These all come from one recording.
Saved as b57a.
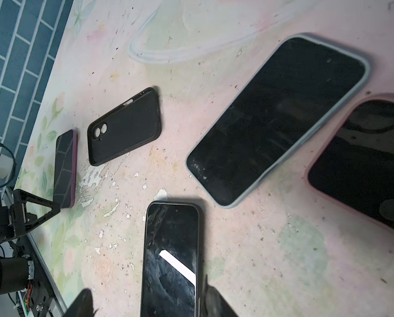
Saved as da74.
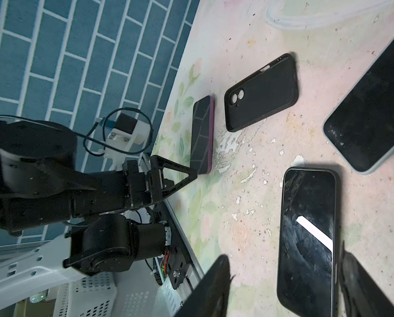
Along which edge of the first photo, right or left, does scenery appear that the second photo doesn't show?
right

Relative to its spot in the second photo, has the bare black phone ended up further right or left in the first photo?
left

